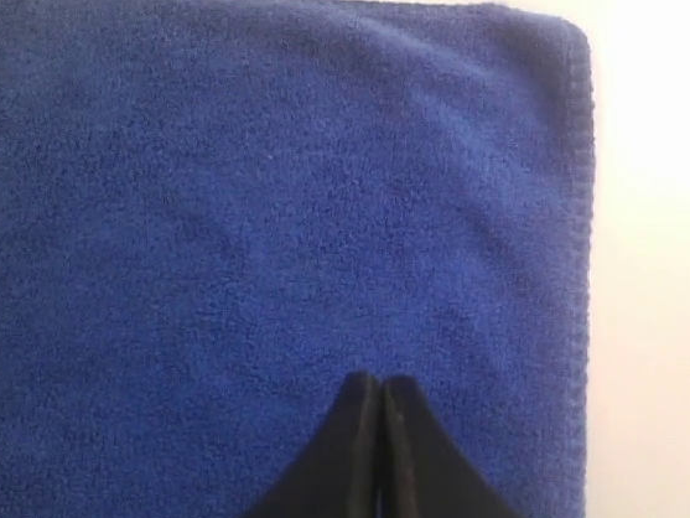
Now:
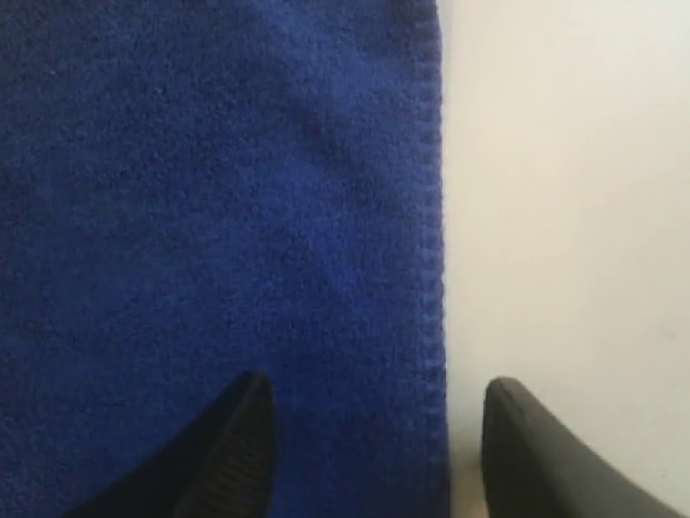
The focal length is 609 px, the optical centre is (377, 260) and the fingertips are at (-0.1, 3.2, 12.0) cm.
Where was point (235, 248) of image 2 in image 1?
[412, 321]
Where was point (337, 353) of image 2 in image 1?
[494, 424]
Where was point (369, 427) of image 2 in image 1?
[521, 493]
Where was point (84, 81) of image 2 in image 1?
[296, 167]
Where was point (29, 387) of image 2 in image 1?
[233, 422]
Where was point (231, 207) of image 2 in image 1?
[410, 286]
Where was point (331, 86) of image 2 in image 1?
[500, 193]
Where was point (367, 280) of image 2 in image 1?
[522, 363]
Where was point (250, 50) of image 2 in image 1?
[435, 157]
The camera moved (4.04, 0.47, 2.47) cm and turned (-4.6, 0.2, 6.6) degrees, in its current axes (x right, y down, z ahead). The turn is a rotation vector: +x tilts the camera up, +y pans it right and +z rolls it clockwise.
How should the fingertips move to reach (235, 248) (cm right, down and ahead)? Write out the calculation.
Match in image 1: (412, 321)
Lens distortion: small
Corrected for the turn = (412, 321) rotated by (4.6, -0.2, -6.6) degrees = (414, 268)
Parallax in x = 414 - 235 = 179 px
Pixels from centre = 414 - 377 = 37 px
Depth = (focal length × move right - pixels from centre × move ahead) / parallax = (609 × 4.04 - 37 × 2.47) / 179 = (2460.36 - 91.39) / 179 = 2368.97 / 179 = 13.2 cm
Right of the camera = (x - centre x) × depth / focal length = (235 - 377) × 13.2 / 609 = -3.1 cm
Down from the camera = (y - centre y) × depth / focal length = (248 - 260) × 13.2 / 609 = -0.3 cm
Offset = (right, down, depth) - fingertips = (-3.1, -0.3, 13.2) - (-0.1, 3.2, 12.0) = (-3.0, -3.5, 1.2) cm
Between the fingers? no
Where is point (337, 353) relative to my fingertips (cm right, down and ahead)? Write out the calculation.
Match in image 1: (494, 424)
Lens distortion: small
Corrected for the turn = (494, 424) rotated by (4.6, -0.2, -6.6) degrees = (505, 359)
Parallax in x = 505 - 337 = 168 px
Pixels from centre = 505 - 377 = 128 px
Depth = (focal length × move right - pixels from centre × move ahead) / parallax = (609 × 4.04 - 128 × 2.47) / 168 = (2460.36 - 316.16) / 168 = 2144.2 / 168 = 12.8 cm
Right of the camera = (x - centre x) × depth / focal length = (337 - 377) × 12.8 / 609 = -0.8 cm
Down from the camera = (y - centre y) × depth / focal length = (353 - 260) × 12.8 / 609 = 2.0 cm
Offset = (right, down, depth) - fingertips = (-0.8, 2.0, 12.8) - (-0.1, 3.2, 12.0) = (-0.7, -1.2, 0.8) cm
Between the fingers? maybe
